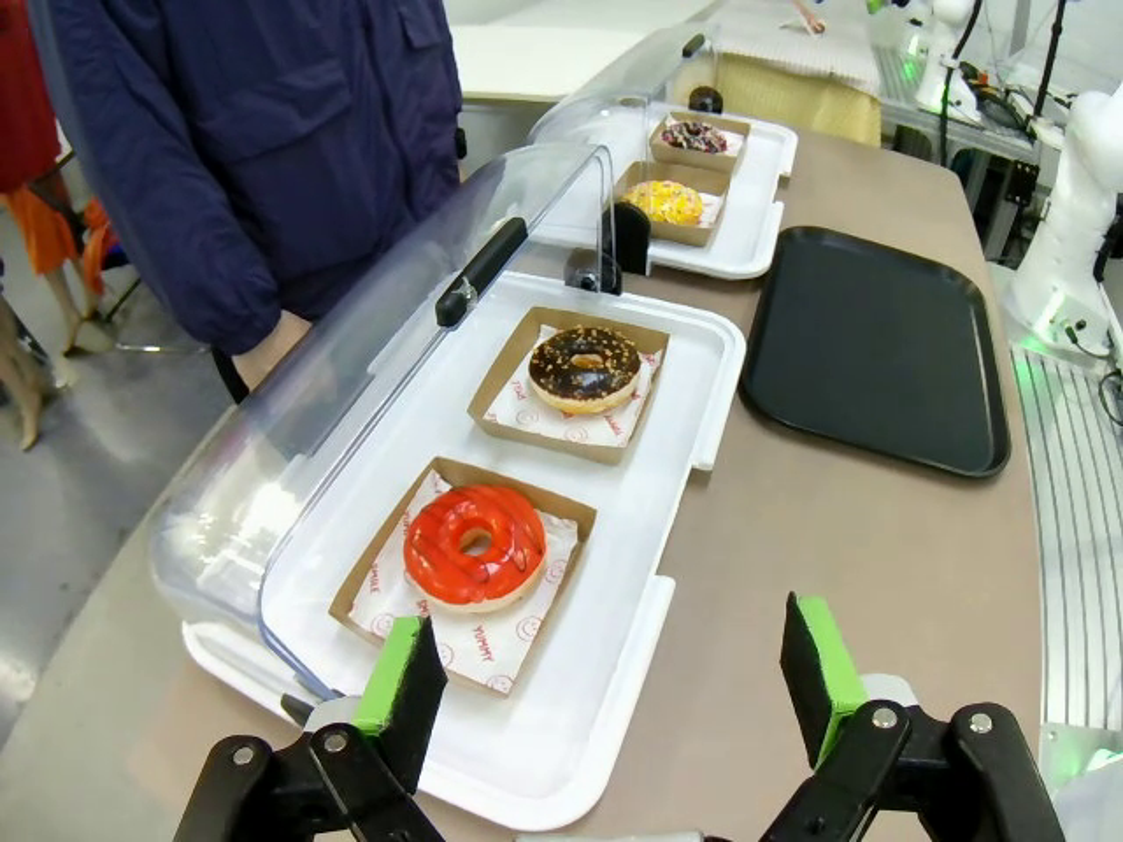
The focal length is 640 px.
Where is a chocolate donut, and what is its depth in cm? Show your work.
Location: (586, 367)
Edge pixels: (529, 370), (639, 370)
Span in the image = 639 - 529 = 110 px
Real span ≈ 9.4 cm
Distance from the camera = focal length × real span / span in the image = 640 × 9.4 / 110 = 54.7 cm
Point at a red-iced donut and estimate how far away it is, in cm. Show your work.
Location: (462, 579)
Edge pixels: (406, 549), (544, 549)
Span in the image = 544 - 406 = 138 px
Real span ≈ 9.2 cm
Distance from the camera = focal length × real span / span in the image = 640 × 9.2 / 138 = 42.7 cm
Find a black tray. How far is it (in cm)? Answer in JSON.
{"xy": [871, 349], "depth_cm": 58.4}
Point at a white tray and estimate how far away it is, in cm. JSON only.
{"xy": [523, 758], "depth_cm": 34.9}
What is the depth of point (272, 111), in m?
0.494
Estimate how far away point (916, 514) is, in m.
0.455
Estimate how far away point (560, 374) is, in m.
0.534
